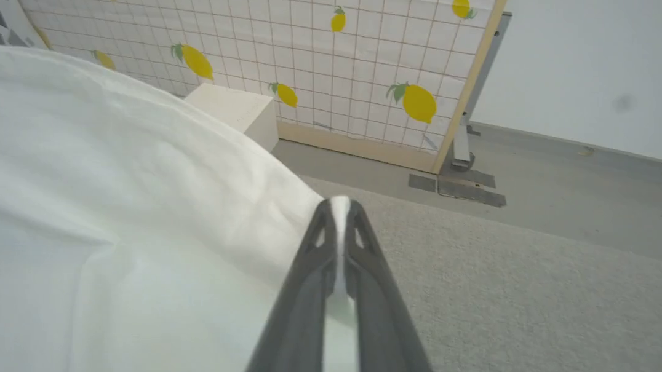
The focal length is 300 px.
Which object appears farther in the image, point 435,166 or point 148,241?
point 435,166

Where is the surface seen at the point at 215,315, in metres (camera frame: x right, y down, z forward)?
(-0.072, 0.082, 0.190)

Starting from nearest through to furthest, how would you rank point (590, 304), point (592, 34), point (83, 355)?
point (83, 355) < point (590, 304) < point (592, 34)

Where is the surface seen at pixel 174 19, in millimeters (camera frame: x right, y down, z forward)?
(-391, -417, 732)

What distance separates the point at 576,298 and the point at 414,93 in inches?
21.62

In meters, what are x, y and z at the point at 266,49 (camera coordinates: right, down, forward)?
(-0.157, -0.331, 0.722)

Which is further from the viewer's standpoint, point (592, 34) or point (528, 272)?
point (592, 34)

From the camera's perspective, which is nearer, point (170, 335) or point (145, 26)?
point (170, 335)

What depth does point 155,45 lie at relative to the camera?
807 mm

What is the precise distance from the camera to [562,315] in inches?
8.36

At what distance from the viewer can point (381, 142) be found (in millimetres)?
809

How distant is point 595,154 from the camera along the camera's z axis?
87.1 cm

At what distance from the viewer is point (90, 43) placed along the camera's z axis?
86.9 cm

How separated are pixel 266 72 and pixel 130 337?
2.297 ft

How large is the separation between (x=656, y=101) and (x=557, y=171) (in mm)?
269

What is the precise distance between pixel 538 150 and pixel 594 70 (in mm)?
268

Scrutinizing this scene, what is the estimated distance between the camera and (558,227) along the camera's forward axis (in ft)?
2.354

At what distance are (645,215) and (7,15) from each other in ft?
6.369

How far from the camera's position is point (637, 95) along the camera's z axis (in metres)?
0.699

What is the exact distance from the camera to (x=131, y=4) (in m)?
0.737

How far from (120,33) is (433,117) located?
2.880ft

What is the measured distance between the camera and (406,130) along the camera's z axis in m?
0.761

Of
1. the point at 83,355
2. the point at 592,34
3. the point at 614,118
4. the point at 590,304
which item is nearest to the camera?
the point at 83,355
